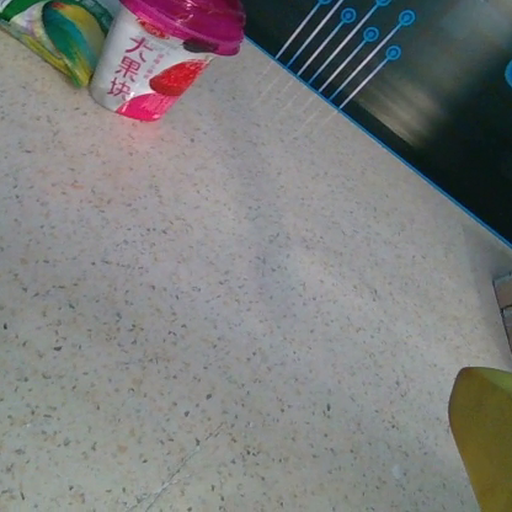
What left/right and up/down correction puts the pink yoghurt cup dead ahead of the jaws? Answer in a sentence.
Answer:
To point right at the pink yoghurt cup, I need to shift 2.9 centimeters to the left and 3.9 centimeters up.
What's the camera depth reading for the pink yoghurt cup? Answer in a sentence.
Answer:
The z-distance from the camera to the pink yoghurt cup is 30.7 centimeters.
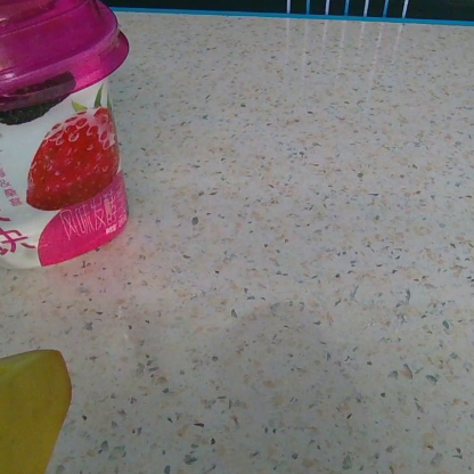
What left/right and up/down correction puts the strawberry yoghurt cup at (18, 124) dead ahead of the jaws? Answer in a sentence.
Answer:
To point right at the strawberry yoghurt cup at (18, 124), I need to shift 8.7 centimeters to the left and 3.4 centimeters up.
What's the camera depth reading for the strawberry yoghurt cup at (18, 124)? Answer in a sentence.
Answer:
The z-distance from the camera to the strawberry yoghurt cup at (18, 124) is 14.2 centimeters.
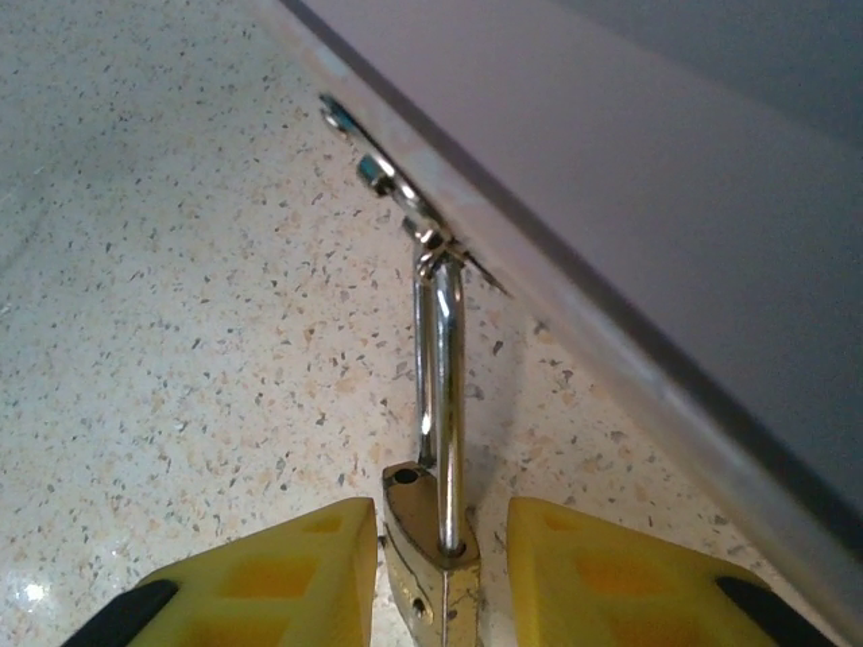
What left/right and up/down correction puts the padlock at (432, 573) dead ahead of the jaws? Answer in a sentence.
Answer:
To point right at the padlock at (432, 573), I need to shift 0.2 centimeters to the left and 0.6 centimeters down.
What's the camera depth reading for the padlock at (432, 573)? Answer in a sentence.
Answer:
The z-distance from the camera to the padlock at (432, 573) is 9.1 centimeters.
